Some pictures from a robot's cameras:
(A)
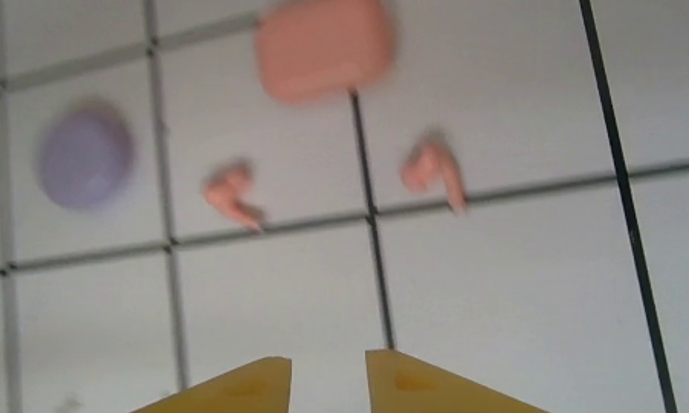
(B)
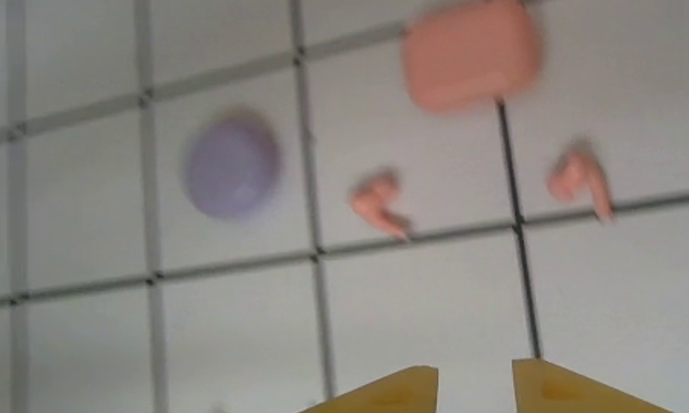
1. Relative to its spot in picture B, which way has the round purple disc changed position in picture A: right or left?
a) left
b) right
a
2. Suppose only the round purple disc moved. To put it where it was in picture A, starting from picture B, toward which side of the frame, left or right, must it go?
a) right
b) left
b
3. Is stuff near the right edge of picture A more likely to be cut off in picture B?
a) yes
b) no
a
